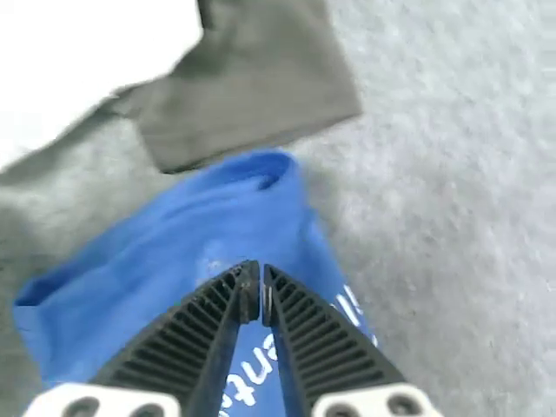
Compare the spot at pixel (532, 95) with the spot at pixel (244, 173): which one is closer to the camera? spot at pixel (244, 173)
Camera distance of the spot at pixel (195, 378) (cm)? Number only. 8.3
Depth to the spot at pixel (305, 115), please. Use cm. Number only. 20.8
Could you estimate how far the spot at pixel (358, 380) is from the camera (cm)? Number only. 8.3
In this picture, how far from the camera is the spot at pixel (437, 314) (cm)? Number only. 23.0
